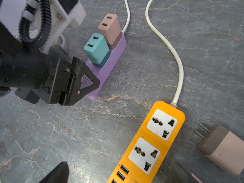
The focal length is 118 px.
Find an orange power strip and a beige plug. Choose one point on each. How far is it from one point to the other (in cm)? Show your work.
Orange power strip: pixel (147, 151), depth ≈ 16.9 cm
Beige plug: pixel (227, 151), depth ≈ 14.9 cm
Gap in the image plane ≈ 9.7 cm
Depth gap = 16.9 - 14.9 = 2.0 cm
Distance = sqrt(gap in the image plane^2 + depth gap^2) = sqrt(9.7^2 + 2.0^2) = 9.9 cm
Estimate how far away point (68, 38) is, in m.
0.373
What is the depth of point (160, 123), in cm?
18.4
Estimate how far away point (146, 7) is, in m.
0.329
